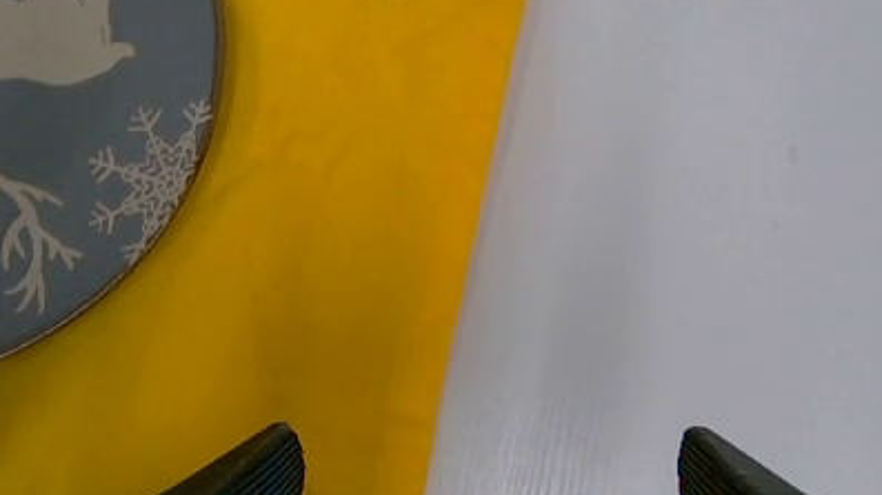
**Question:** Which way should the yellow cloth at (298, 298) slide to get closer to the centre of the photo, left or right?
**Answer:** right

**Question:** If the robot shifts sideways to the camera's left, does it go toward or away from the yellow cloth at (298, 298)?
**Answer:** toward

